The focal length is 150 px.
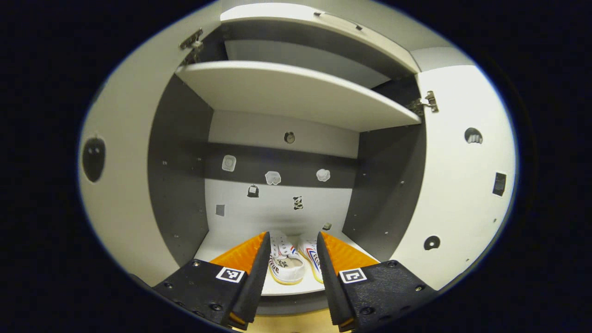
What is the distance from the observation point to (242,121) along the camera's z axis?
1.235 ft

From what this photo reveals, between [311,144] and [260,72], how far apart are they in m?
0.308

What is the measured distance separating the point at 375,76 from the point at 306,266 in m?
0.622

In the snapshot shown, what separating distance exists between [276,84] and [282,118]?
0.199 meters

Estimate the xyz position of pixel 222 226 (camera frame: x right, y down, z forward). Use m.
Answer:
(-0.241, 0.218, 0.404)

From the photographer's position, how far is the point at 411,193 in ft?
0.856

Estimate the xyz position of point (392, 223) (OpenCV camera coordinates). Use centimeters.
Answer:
(24.9, 16.4, 29.9)

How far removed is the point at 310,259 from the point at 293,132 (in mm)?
399

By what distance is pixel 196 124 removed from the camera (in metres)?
0.276

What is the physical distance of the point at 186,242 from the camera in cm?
22.9

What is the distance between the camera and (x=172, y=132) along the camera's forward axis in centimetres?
19.1

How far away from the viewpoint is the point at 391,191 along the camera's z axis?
32.7 cm

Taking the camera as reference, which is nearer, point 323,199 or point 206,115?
point 206,115

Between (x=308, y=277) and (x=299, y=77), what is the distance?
46.2cm

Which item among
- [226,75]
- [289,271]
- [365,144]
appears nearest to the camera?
[226,75]

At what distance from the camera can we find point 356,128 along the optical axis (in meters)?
0.445

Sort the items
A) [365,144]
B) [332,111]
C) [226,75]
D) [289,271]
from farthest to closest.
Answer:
[365,144] > [332,111] > [289,271] > [226,75]

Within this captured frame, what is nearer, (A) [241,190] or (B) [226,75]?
(B) [226,75]

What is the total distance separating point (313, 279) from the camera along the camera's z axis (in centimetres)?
25.8

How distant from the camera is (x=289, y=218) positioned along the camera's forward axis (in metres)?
0.475

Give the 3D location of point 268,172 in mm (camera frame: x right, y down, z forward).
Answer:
(-81, 16, 424)

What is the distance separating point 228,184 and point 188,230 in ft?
0.623

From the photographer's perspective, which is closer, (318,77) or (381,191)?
(318,77)
